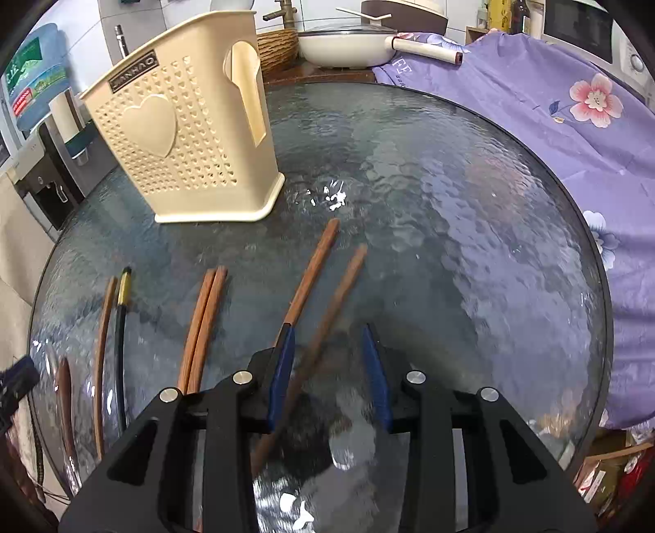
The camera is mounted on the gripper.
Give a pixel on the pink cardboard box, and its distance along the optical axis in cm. Not in this picture
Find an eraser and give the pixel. No eraser in this image
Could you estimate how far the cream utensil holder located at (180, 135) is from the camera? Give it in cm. 13.1 cm
